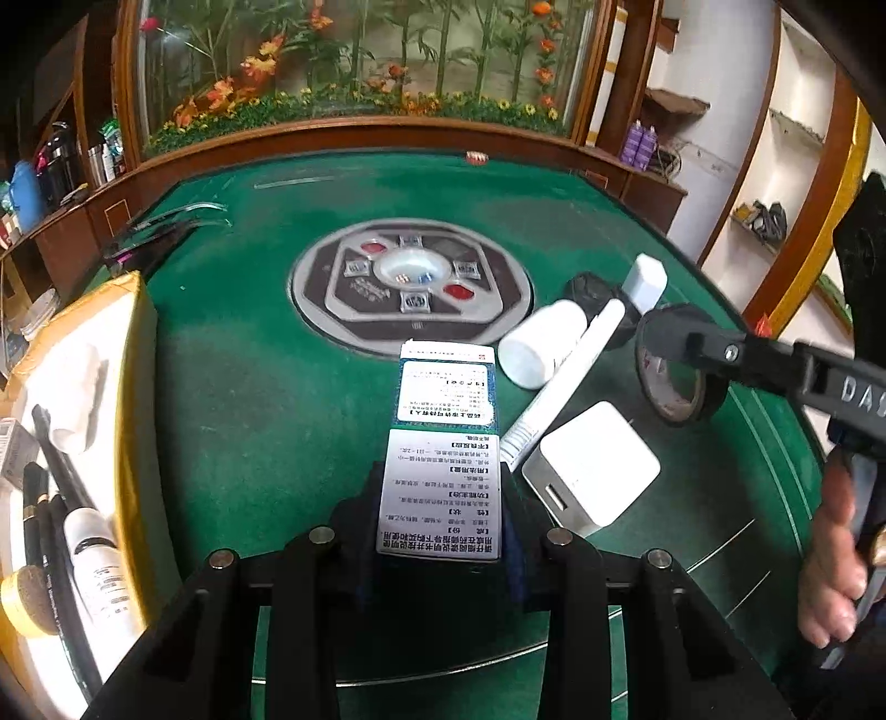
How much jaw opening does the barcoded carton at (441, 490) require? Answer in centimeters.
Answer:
3.4 cm.
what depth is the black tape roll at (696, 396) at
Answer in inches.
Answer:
4.3 in.
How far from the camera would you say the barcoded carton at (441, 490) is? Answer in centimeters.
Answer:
9.6 cm.
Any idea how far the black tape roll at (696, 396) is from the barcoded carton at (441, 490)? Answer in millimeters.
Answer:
109 mm.
